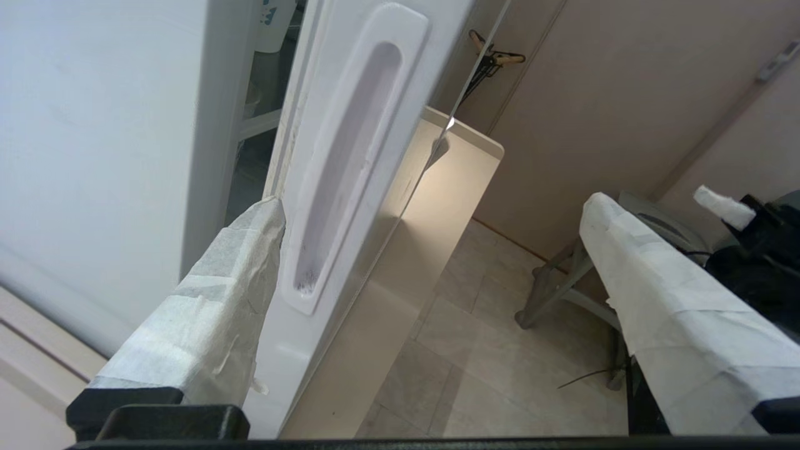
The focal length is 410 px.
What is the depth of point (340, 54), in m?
0.140
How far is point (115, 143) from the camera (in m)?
0.186
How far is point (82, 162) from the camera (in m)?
0.199
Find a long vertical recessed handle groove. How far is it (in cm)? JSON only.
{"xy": [387, 49], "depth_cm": 13.6}
